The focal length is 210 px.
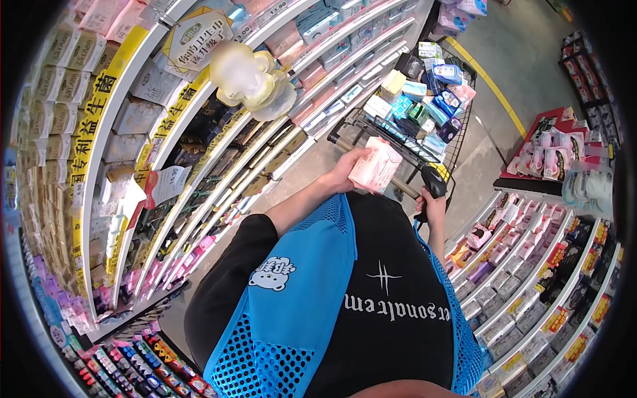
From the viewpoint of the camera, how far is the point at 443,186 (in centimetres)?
50.7

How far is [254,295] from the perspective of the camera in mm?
183

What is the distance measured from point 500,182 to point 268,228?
6.140 feet

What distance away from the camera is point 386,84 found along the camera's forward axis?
636 mm

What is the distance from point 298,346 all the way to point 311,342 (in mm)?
11

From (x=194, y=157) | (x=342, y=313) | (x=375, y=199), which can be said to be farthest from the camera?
(x=194, y=157)

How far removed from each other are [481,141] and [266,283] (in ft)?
6.226

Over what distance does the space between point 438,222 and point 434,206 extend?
0.149ft

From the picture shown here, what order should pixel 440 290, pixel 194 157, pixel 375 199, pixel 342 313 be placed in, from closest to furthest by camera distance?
pixel 342 313, pixel 440 290, pixel 375 199, pixel 194 157

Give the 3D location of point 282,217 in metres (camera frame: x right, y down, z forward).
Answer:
(-0.072, 0.043, 0.423)

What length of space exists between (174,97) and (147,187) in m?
0.284

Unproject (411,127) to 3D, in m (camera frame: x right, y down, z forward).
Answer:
(0.351, -0.256, 0.673)

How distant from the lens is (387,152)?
1.290 feet

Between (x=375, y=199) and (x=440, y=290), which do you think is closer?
(x=440, y=290)

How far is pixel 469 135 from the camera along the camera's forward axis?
1.378m

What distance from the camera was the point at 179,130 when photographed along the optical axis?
424 millimetres

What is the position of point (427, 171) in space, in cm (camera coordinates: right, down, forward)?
(32.3, -7.3, 53.5)

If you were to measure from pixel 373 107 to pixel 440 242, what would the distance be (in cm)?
49.4

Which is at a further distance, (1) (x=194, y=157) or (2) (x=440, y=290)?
(1) (x=194, y=157)

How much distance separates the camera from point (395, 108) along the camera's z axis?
2.443 ft

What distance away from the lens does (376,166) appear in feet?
1.284

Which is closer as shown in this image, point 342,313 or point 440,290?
point 342,313

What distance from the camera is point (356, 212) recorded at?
392mm
